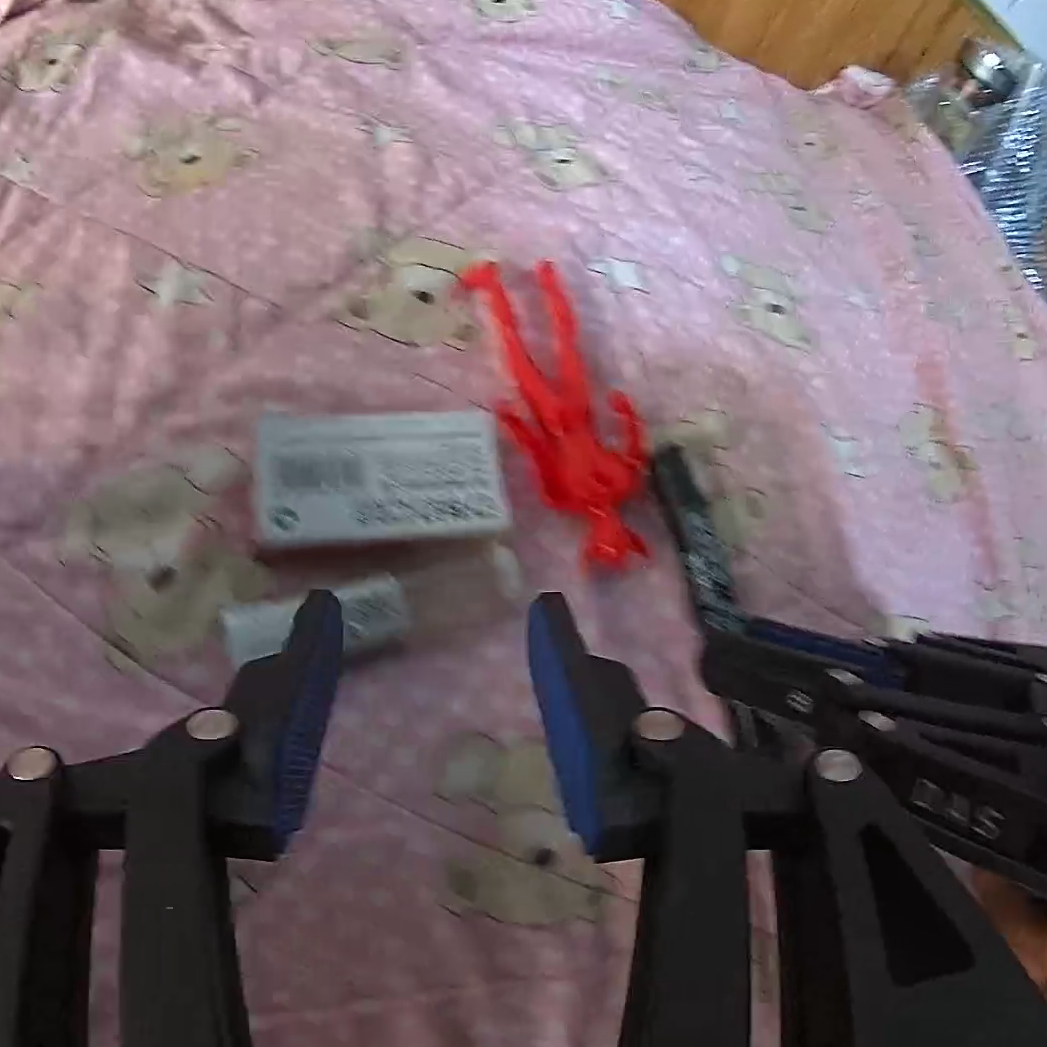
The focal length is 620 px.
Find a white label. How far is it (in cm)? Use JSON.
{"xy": [385, 477], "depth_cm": 16.5}
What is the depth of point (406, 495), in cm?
16.4
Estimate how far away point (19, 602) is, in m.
0.141
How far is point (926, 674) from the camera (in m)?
0.128
